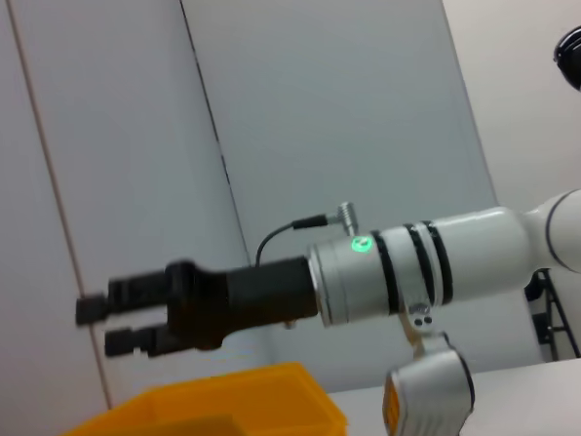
How far back from the lens is point [554, 172]? Measure in millimeters.
Answer: 2508 mm.
What's the camera's distance to point [364, 124]? Measure in millimeters.
Answer: 886 mm.
For this image, determine the depth of point [82, 89]. Measure in millimeters.
Answer: 697 mm.
Hey, which is nearer the camera, point [505, 423] or point [246, 57]?
Answer: Point [505, 423].
